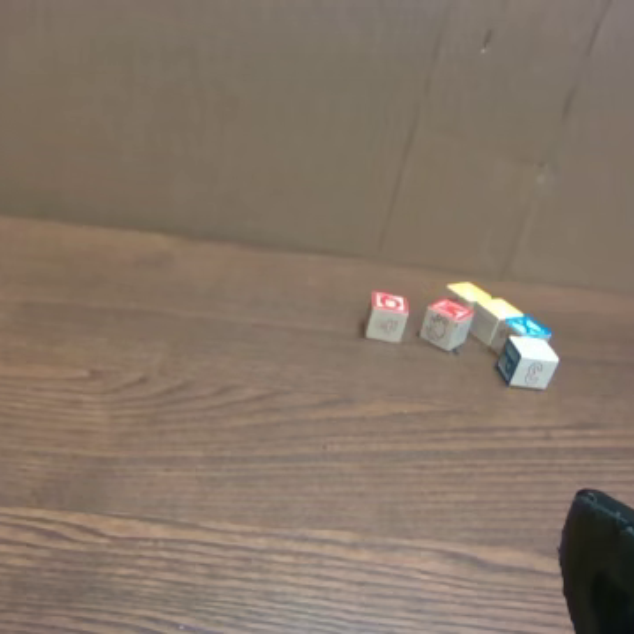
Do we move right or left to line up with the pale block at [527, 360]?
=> Going by the photo, right.
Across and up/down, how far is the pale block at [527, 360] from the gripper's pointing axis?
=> You'd move 8.2in to the right and 5.8in down.
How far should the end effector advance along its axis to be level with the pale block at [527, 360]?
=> That'd be 12.1in.
